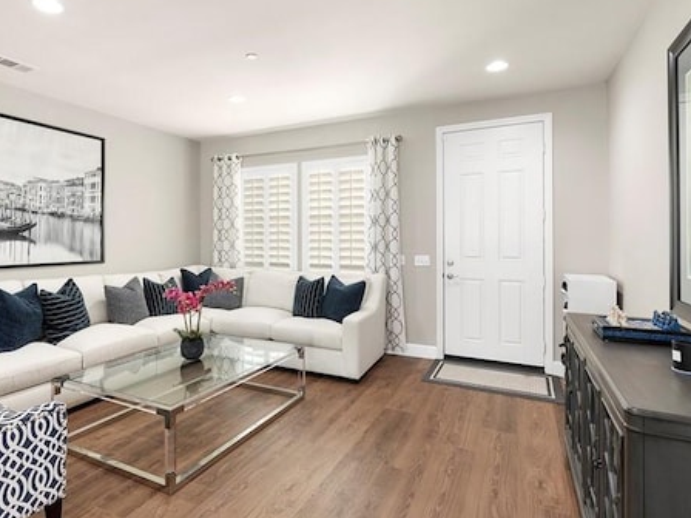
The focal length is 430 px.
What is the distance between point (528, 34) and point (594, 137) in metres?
1.60

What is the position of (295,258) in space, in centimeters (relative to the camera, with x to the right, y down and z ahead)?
(-66, -2, 536)

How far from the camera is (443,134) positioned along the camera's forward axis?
4.65 m

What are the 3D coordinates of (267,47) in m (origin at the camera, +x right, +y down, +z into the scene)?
(-0.57, -1.53, 2.93)

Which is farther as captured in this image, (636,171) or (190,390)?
(636,171)

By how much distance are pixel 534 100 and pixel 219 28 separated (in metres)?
3.14

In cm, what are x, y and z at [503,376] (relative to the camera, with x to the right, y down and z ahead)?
(142, 107, 429)

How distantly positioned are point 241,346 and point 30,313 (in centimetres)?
167

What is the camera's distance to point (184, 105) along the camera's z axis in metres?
4.15

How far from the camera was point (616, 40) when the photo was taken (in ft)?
10.5

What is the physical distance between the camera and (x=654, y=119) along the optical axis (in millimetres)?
2640

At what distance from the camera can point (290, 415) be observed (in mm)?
3271

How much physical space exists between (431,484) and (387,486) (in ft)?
0.77

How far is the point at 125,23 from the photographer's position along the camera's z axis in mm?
2461

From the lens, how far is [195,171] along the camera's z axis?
18.9ft

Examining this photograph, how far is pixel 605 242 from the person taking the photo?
4223mm

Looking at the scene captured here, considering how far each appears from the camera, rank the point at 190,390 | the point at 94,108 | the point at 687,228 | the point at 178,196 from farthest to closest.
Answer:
the point at 178,196, the point at 94,108, the point at 190,390, the point at 687,228

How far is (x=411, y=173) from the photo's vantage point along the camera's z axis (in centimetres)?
480

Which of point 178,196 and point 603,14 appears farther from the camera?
point 178,196

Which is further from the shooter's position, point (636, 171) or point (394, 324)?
point (394, 324)

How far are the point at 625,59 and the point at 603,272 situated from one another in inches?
71.6

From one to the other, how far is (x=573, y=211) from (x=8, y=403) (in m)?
4.81

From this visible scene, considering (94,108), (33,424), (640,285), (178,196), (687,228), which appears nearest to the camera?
(33,424)
